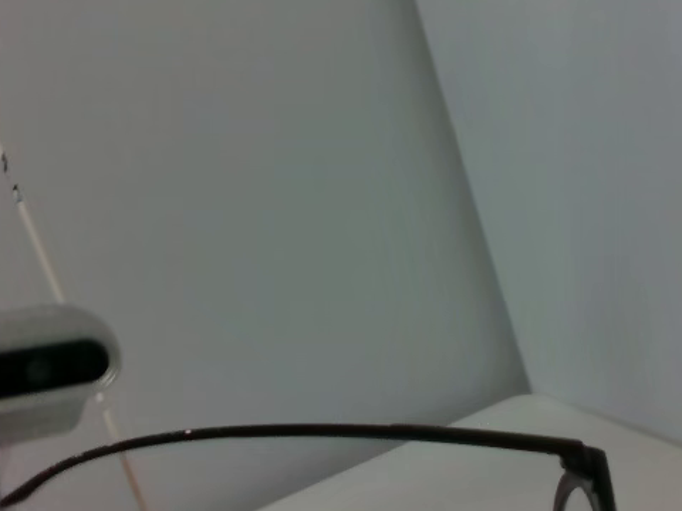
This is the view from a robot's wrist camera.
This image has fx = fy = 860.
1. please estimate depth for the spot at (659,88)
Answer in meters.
0.521 meters
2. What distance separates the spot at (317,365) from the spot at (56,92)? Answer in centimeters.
31.0 centimeters
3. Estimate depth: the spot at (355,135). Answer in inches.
29.8 inches
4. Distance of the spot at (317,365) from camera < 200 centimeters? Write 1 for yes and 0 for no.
1
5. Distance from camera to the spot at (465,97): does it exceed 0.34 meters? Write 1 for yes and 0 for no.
1
